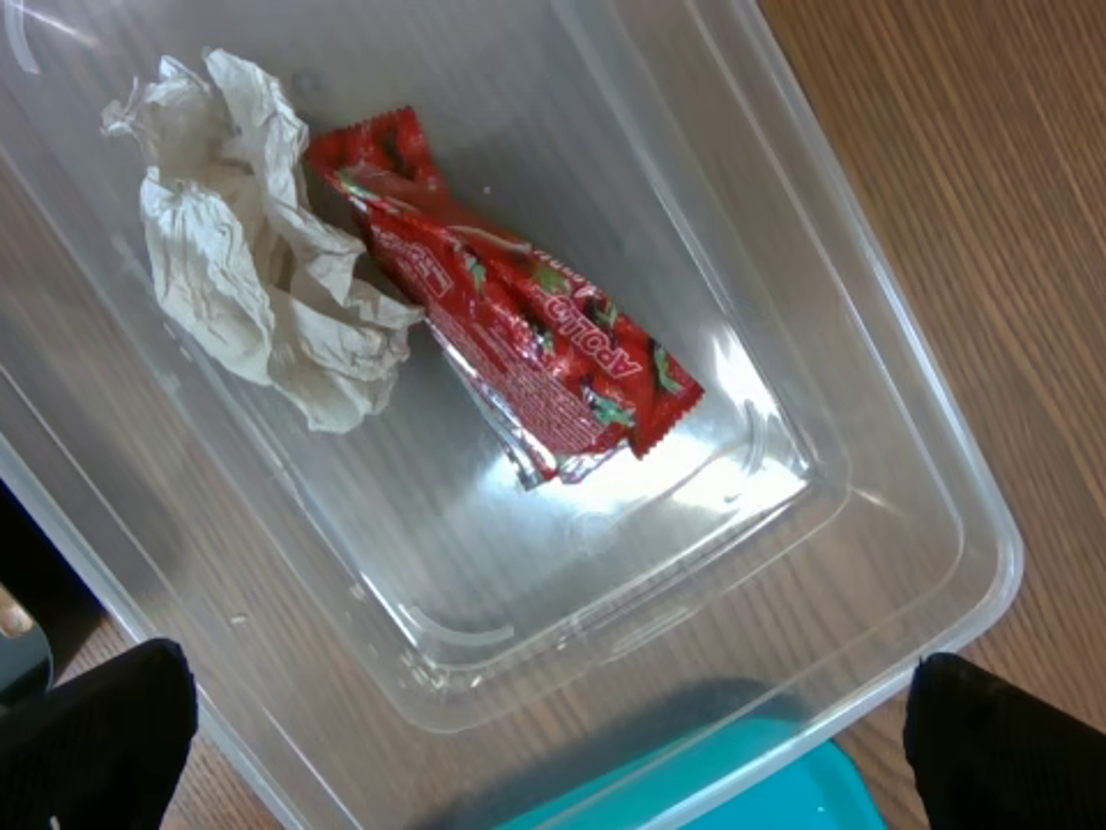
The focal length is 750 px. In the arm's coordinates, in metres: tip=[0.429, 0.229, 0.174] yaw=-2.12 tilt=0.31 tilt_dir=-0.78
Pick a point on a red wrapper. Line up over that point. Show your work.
Red wrapper: pixel (579, 381)
Going straight down, the gripper lands at: (518, 446)
Offset right in the image: about 0.017 m
Offset up in the image: about 0.023 m
Image right, in the arm's axes = (cos(yaw), sin(yaw)) = (cos(-2.12), sin(-2.12)) = (-0.522, -0.853)
Image up, in the arm's axes = (-sin(yaw), cos(yaw)) = (0.853, -0.522)
Move = offset right * image right + offset up * image up = 0.017 * (-0.522, -0.853) + 0.023 * (0.853, -0.522) = (0.011, -0.027) m
Target = tip + move = (0.429, 0.229) + (0.011, -0.027) = (0.440, 0.202) m
Length of the move = sqrt(0.011^2 + (-0.027)^2) = 0.029 m
Already lined up (within 0.02 m)? 0.029 >= 0.02, so no
